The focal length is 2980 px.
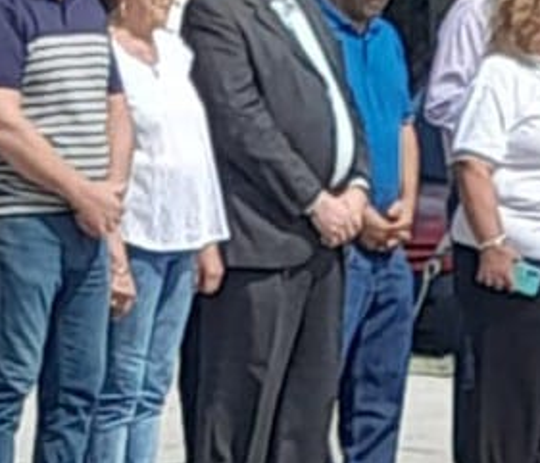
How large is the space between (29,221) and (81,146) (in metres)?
0.27

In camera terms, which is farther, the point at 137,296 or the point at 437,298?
the point at 437,298

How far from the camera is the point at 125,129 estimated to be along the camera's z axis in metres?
9.02

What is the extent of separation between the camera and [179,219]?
9.27 metres

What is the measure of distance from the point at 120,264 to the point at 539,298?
160 centimetres

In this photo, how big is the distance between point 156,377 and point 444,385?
19.5 feet

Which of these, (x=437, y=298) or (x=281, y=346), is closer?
(x=281, y=346)

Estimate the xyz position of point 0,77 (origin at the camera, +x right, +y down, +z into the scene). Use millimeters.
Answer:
(-784, -448, 8672)

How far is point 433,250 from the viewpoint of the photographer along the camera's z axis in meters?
15.5

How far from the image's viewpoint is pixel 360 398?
1033cm

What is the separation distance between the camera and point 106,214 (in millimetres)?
8808

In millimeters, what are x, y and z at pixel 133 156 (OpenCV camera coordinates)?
(-421, -231, 9207)

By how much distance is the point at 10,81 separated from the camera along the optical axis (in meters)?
8.70

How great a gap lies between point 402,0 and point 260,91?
34.6 m

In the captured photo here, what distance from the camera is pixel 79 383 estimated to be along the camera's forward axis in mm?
8997

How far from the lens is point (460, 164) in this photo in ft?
32.5

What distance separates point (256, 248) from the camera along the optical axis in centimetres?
954

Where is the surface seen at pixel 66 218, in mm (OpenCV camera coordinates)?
(-602, -40, 8810)

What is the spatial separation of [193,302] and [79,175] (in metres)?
1.09

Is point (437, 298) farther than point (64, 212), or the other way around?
point (437, 298)

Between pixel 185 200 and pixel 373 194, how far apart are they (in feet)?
3.39
